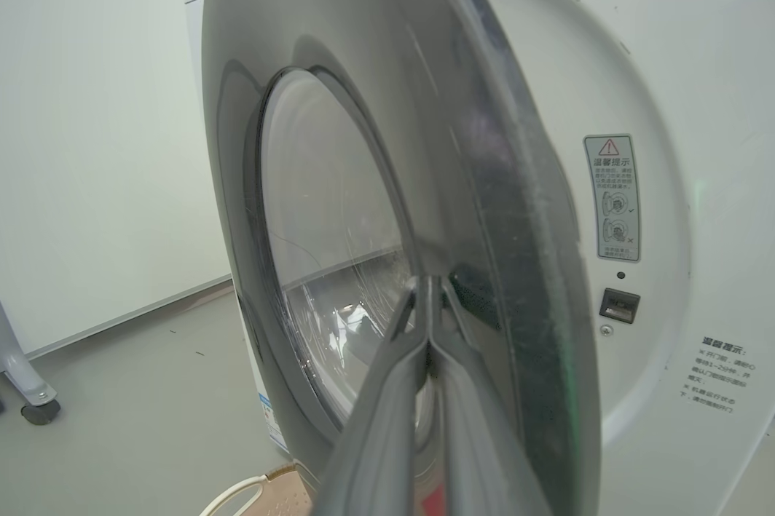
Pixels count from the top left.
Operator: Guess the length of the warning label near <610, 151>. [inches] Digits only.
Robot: 3
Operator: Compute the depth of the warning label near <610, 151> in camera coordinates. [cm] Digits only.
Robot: 21
